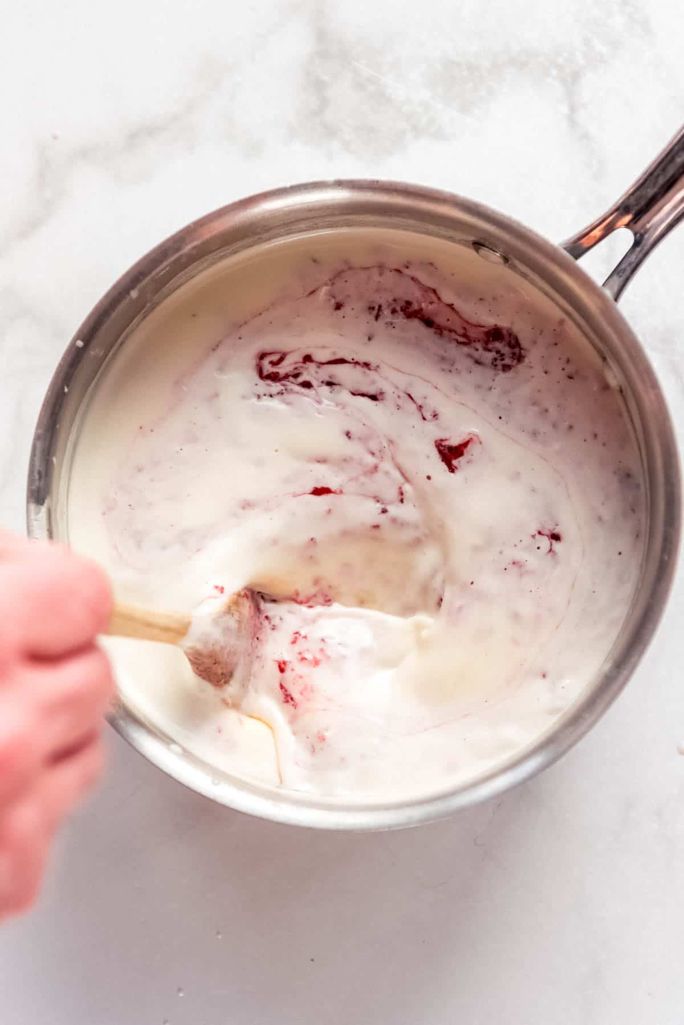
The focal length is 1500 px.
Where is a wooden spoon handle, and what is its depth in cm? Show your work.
Position in the image: (147, 624)
Edge pixels: (110, 619), (188, 629)
Apparent size = sqrt((188 - 110)**2 + (629 - 619)**2) = 79 px
Actual size ~ 2.4 cm
Distance from the camera = focal length * actual size / apparent size = 1500 * 2.4 / 79 = 45.6 cm
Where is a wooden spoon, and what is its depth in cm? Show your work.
Position in the image: (198, 634)
Edge pixels: (109, 622), (252, 642)
Apparent size = sqrt((252 - 109)**2 + (642 - 622)**2) = 144 px
Actual size ~ 4.6 cm
Distance from the camera = focal length * actual size / apparent size = 1500 * 4.6 / 144 = 47.9 cm
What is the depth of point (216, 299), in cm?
51.6
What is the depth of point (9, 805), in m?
0.35
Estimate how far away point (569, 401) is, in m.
0.50
